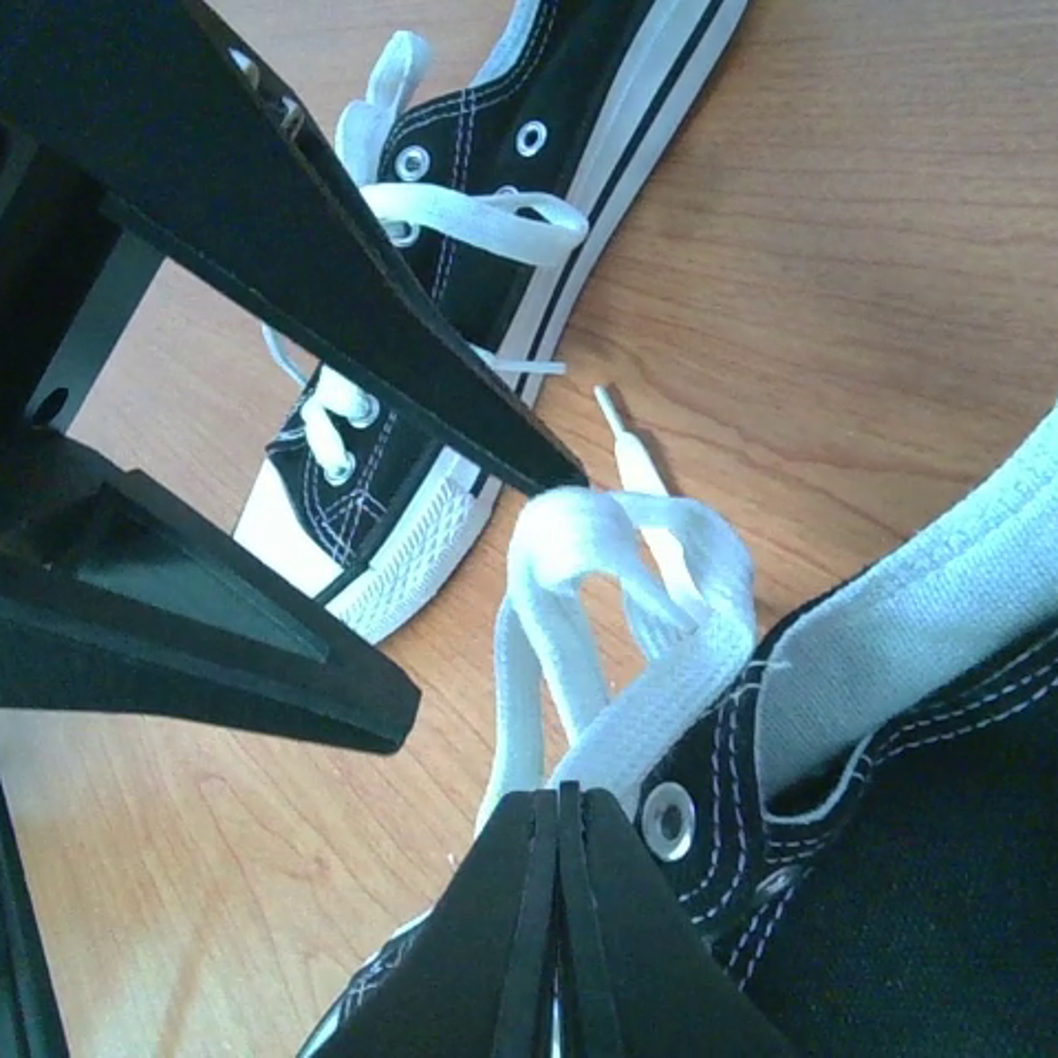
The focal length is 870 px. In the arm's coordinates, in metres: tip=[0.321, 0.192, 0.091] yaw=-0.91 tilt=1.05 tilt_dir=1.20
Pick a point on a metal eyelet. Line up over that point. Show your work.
Metal eyelet: at (668, 810)
Going straight down, the gripper lands at: (672, 842)
Gap right in the picture ≈ 0.002 m
Gap up in the picture ≈ 0.004 m
Picture right, in the arm's axes = (cos(yaw), sin(yaw)) = (cos(-0.91), sin(-0.91)) = (0.614, -0.790)
Picture up, in the arm's axes = (-sin(yaw), cos(yaw)) = (0.790, 0.614)
Move = gap right × picture right + gap up × picture up = 0.002 × (0.614, -0.790) + 0.004 × (0.790, 0.614) = (0.004, 0.001) m
Target = tip + move = (0.321, 0.192) + (0.004, 0.001) = (0.325, 0.193) m
Length of the move = √(0.004² + 0.001²) = 0.004 m
Lined up already (within 0.02 m)? 0.004 < 0.02, so yes
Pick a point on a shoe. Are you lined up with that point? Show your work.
Shoe: at (503, 181)
Going straight down, the gripper lands at: (672, 842)
Gap right in the picture ≈ -0.058 m
Gap up in the picture ≈ 0.163 m
Picture right, in the arm's axes = (cos(yaw), sin(yaw)) = (cos(-0.91), sin(-0.91)) = (0.614, -0.790)
Picture up, in the arm's axes = (-sin(yaw), cos(yaw)) = (0.790, 0.614)
Move = gap right × picture right + gap up × picture up = -0.058 × (0.614, -0.790) + 0.163 × (0.790, 0.614) = (0.093, 0.146) m
Target = tip + move = (0.321, 0.192) + (0.093, 0.146) = (0.414, 0.338) m
Length of the move = √(0.093² + 0.146²) = 0.173 m
Lined up (within 0.02 m)? 0.173 ≥ 0.02, so no
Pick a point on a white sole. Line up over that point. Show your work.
White sole: at (444, 519)
Going straight down, the gripper lands at: (672, 842)
Gap right in the picture ≈ -0.098 m
Gap up in the picture ≈ 0.086 m
Picture right, in the arm's axes = (cos(yaw), sin(yaw)) = (cos(-0.91), sin(-0.91)) = (0.614, -0.790)
Picture up, in the arm's axes = (-sin(yaw), cos(yaw)) = (0.790, 0.614)
Move = gap right × picture right + gap up × picture up = -0.098 × (0.614, -0.790) + 0.086 × (0.790, 0.614) = (0.008, 0.130) m
Target = tip + move = (0.321, 0.192) + (0.008, 0.130) = (0.329, 0.322) m
Length of the move = √(0.008² + 0.130²) = 0.130 m
Lined up already (within 0.02 m)? 0.130 ≥ 0.02, so no
